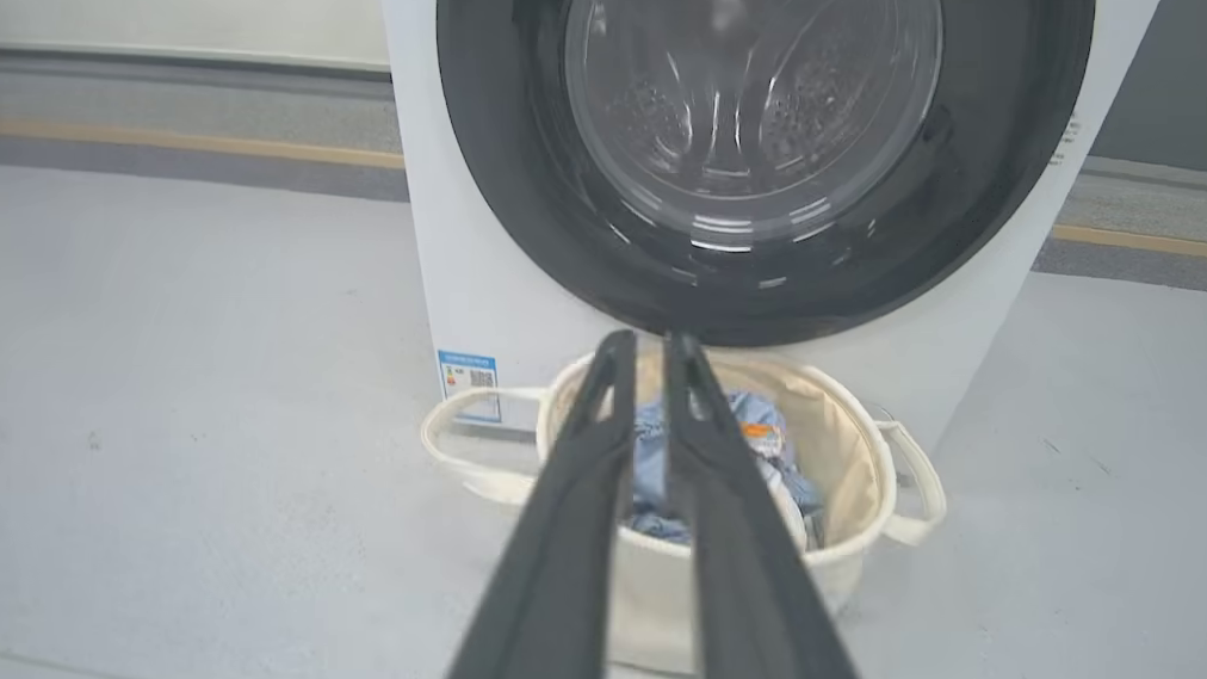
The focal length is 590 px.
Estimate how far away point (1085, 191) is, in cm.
130.4
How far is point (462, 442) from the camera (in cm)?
74.9
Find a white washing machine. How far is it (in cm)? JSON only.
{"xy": [759, 72], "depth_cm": 49.0}
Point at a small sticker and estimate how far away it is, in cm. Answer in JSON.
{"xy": [466, 370], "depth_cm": 68.5}
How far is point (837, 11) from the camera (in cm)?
45.0
